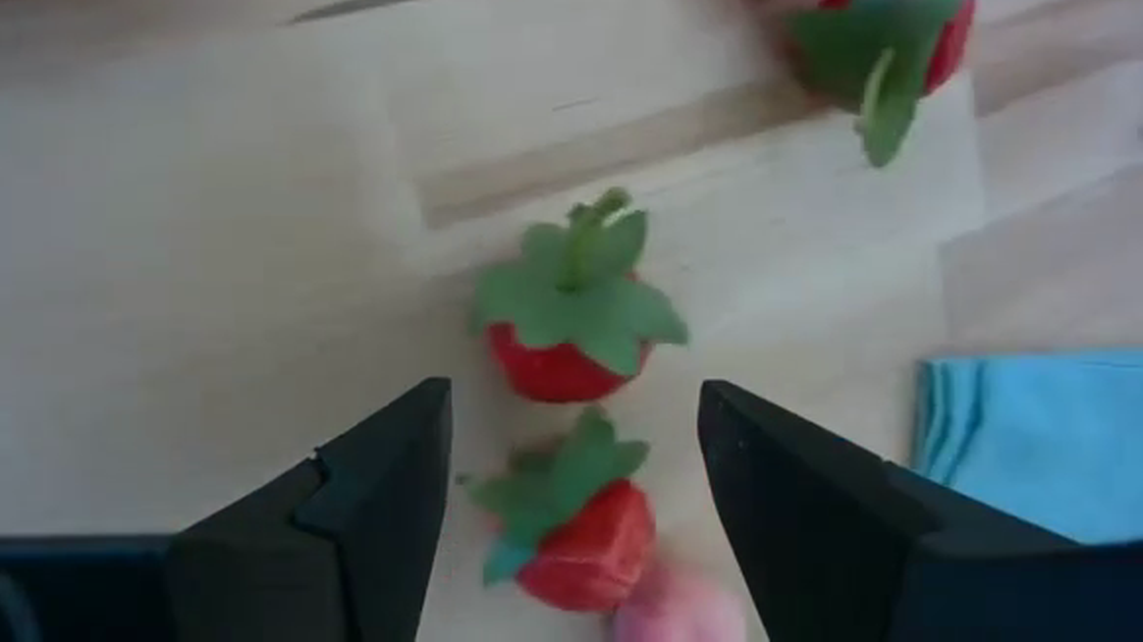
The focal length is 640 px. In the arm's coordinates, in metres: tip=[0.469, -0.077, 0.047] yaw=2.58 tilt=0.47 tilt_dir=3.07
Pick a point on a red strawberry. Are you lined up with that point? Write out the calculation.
Red strawberry: at (882, 36)
Where the gripper would land: (560, 395)
Gap right in the image ~ 0.072 m
Gap up in the image ~ 0.069 m
Image right, in the arm's axes = (cos(yaw), sin(yaw)) = (cos(2.58), sin(2.58)) = (-0.846, 0.533)
Image up, in the arm's axes = (-sin(yaw), cos(yaw)) = (-0.533, -0.846)
Move = gap right * image right + gap up * image up = 0.072 * (-0.846, 0.533) + 0.069 * (-0.533, -0.846) = (-0.098, -0.020) m
New position = tip + move = (0.469, -0.077) + (-0.098, -0.020) = (0.371, -0.097) m
Length of the move = sqrt((-0.098)**2 + (-0.020)**2) = 0.100 m
Lined up (within 0.02 m)? 0.100 >= 0.02, so no
